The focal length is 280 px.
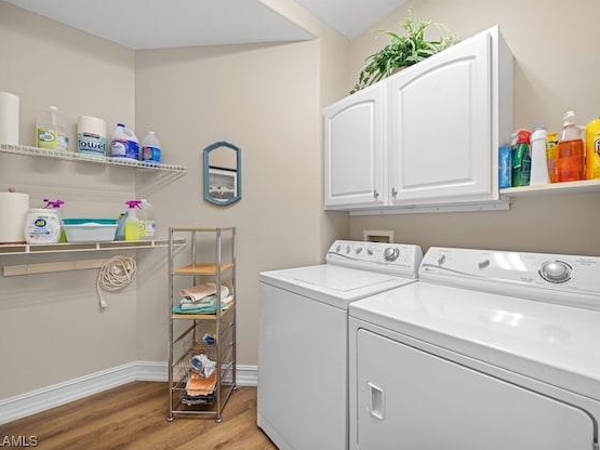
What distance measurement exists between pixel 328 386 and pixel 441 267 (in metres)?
0.77

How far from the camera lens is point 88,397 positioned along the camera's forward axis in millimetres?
1978

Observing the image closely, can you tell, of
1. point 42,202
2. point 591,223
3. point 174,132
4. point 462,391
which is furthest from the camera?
point 174,132

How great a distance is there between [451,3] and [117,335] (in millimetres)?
3136

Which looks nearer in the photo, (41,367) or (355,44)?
(41,367)

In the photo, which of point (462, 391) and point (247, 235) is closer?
point (462, 391)

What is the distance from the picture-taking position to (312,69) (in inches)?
80.8

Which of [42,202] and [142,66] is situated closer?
[42,202]

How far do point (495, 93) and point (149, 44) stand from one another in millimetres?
2320

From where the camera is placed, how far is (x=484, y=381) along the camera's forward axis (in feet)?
2.37

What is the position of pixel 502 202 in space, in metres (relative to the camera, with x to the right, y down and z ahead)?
(1.02, -0.11, 1.40)

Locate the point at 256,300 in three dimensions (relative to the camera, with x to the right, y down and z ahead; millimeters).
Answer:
(-317, 558, 2120)

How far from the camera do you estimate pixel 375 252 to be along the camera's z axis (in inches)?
67.5

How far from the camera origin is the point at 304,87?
206cm

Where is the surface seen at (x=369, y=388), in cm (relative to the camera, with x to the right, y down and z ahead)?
(25, 59, 101)

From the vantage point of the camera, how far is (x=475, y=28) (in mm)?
1538

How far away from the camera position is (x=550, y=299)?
105 cm

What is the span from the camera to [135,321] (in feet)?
7.29

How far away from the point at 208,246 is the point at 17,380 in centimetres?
133

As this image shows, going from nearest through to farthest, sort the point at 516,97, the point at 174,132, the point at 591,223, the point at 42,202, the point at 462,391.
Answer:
the point at 462,391 → the point at 591,223 → the point at 516,97 → the point at 42,202 → the point at 174,132

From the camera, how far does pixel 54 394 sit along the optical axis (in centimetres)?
188

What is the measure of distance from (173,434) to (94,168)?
177 centimetres

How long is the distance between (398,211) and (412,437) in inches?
51.2
